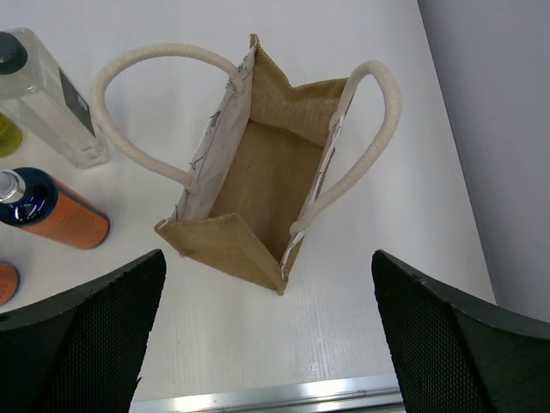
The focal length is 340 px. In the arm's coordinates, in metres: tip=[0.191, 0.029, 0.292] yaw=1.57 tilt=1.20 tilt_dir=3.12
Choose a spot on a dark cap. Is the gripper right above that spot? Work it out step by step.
Dark cap: at (14, 56)
Where the gripper would land: (254, 299)
Offset right in the picture ≈ -0.217 m
Offset up in the picture ≈ 0.190 m
Picture right, in the arm's axes = (cos(yaw), sin(yaw)) = (cos(1.57), sin(1.57)) = (0.001, 1.000)
Picture up, in the arm's axes = (-sin(yaw), cos(yaw)) = (-1.000, 0.001)
Move = offset right × picture right + offset up × picture up = -0.217 × (0.001, 1.000) + 0.190 × (-1.000, 0.001) = (-0.190, -0.217) m
Target = tip + move = (0.191, 0.029) + (-0.190, -0.217) = (0.001, -0.188) m
Distance to move = √((-0.190)² + (-0.217)²) = 0.288 m
Lined up (within 0.02 m)? 0.288 ≥ 0.02, so no
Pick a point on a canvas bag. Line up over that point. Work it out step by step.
Canvas bag: at (251, 200)
Where the gripper would land: (254, 299)
Offset right in the picture ≈ -0.007 m
Offset up in the picture ≈ 0.127 m
Picture right, in the arm's axes = (cos(yaw), sin(yaw)) = (cos(1.57), sin(1.57)) = (0.001, 1.000)
Picture up, in the arm's axes = (-sin(yaw), cos(yaw)) = (-1.000, 0.001)
Move = offset right × picture right + offset up × picture up = -0.007 × (0.001, 1.000) + 0.127 × (-1.000, 0.001) = (-0.127, -0.007) m
Target = tip + move = (0.191, 0.029) + (-0.127, -0.007) = (0.064, 0.022) m
Distance to move = √((-0.127)² + (-0.007)²) = 0.127 m
Lined up before the move (within 0.02 m)? 0.127 ≥ 0.02, so no
